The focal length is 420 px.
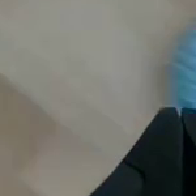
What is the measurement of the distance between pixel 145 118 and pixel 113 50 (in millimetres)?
33

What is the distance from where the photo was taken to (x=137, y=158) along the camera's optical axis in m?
0.08

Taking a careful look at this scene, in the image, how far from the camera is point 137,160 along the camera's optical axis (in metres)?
0.08

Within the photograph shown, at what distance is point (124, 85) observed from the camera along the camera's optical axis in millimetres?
185

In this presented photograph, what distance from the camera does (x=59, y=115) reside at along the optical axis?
7.06 inches

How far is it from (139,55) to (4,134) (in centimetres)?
16.2

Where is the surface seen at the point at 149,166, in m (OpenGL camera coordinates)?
(0.009, -0.012, -0.073)

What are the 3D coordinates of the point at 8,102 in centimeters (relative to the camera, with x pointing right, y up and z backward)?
(-6.4, -0.3, -31.8)

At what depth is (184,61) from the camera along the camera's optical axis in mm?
168

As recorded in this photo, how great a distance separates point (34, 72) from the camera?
0.18 metres

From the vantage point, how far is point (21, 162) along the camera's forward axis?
320mm

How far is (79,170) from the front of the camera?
1.076ft

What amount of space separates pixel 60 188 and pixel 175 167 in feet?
0.85

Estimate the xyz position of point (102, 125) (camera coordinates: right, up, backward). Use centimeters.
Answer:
(0.2, -1.2, -18.3)

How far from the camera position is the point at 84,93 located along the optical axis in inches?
7.15

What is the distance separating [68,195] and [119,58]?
0.17 m
